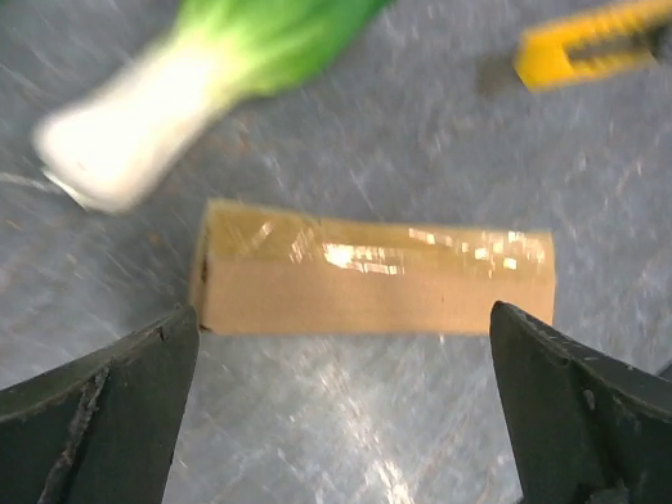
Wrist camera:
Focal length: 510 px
Q1. From where this photo was taken, how far away is the spot at pixel (x=79, y=193)?
A1. Roughly 242 mm.

Q2. what is distance of the spot at pixel (x=379, y=275) to the camera
A2. Roughly 229 mm.

Q3. I'd like the distance from the camera to the spot at pixel (x=377, y=495).
A3. Roughly 307 mm.

Q4. i need the depth for the spot at pixel (x=162, y=108)
A4. Roughly 254 mm.

Q5. distance from camera to the spot at pixel (x=317, y=43)?
A5. Roughly 291 mm.

